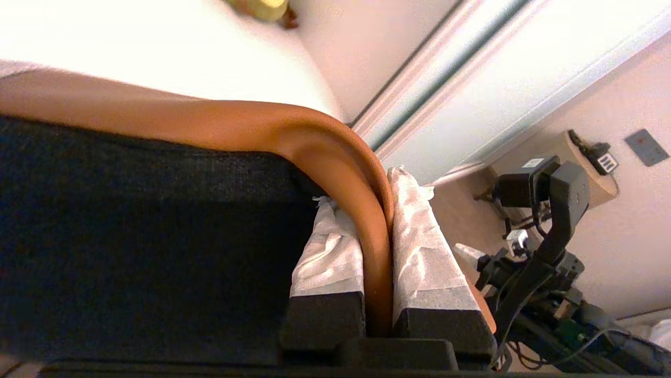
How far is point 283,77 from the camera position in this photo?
2.768 feet

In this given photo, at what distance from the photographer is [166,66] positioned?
0.66 m
